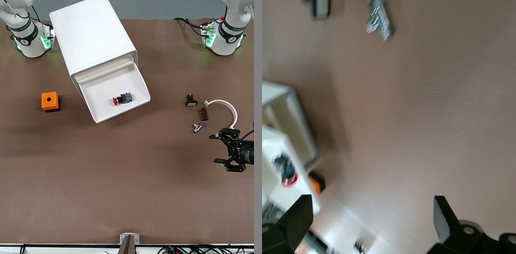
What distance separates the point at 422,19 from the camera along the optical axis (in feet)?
1.00

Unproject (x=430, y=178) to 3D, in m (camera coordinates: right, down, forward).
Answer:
(0.097, 0.122, 0.481)

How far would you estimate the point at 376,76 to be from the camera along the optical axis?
0.41 meters

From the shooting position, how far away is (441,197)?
0.14m

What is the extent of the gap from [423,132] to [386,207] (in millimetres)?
367

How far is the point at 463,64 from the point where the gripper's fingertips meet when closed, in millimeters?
246

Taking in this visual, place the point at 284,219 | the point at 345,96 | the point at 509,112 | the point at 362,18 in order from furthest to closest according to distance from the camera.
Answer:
the point at 345,96 > the point at 362,18 > the point at 509,112 > the point at 284,219

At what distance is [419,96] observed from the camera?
0.38m

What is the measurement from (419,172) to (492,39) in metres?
0.32

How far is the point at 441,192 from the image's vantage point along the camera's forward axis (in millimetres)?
486

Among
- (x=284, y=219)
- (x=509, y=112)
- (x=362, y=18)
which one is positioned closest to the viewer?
(x=284, y=219)

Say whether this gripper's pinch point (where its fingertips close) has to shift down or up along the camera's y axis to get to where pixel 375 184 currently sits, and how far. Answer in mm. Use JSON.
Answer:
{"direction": "down", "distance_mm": 110}

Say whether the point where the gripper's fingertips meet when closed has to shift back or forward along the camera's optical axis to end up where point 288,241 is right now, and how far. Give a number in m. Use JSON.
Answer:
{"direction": "back", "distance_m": 0.049}

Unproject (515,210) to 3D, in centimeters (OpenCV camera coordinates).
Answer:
(24.5, 16.3, 39.7)

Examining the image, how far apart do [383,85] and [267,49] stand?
385mm

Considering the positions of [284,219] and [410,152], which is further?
[410,152]

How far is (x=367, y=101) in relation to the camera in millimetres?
458

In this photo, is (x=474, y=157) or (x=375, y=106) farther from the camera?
(x=375, y=106)

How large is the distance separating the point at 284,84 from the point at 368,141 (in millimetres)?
319

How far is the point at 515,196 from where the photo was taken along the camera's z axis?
380 mm

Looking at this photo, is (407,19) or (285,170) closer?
(407,19)

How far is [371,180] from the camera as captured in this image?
62.9cm

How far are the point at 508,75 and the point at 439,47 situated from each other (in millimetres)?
106

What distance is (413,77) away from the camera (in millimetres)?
364

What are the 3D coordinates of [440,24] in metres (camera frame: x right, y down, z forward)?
(0.075, -0.147, 0.294)

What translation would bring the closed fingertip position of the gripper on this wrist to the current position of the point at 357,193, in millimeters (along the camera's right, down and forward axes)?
(-104, 179, 576)

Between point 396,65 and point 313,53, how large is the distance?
0.22 meters
